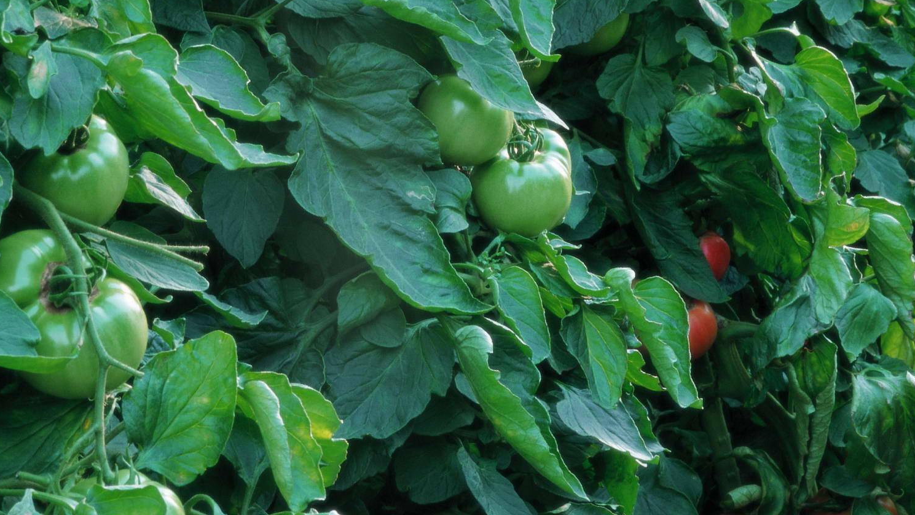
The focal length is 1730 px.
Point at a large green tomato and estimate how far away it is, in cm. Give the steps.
Position in the image: (65, 322)
Edges: (1, 239), (125, 380)
Apparent size = sqrt((125 - 1)**2 + (380 - 239)**2) = 188 px
True size ~ 9.4 cm
Distance from the camera = focal length * true size / apparent size = 1730 * 9.4 / 188 = 86.5 cm
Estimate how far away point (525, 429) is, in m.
1.013
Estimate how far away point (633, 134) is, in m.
1.271
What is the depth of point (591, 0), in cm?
124.6
